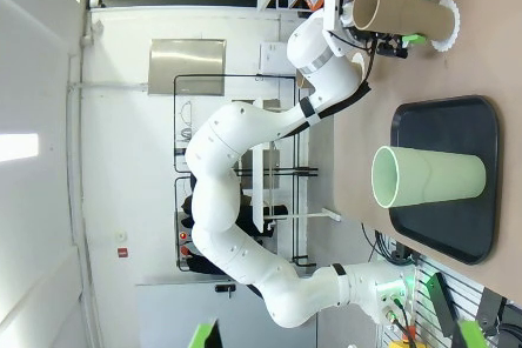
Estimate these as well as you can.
The estimated width of the cup at pixel (409, 175) is 7.2 centimetres.
Between the cup at pixel (409, 175) and the black tray, the object deeper in the scene is the black tray.
The distance of the cup at pixel (409, 175) from the black tray at pixel (459, 125) is about 18.4 centimetres.
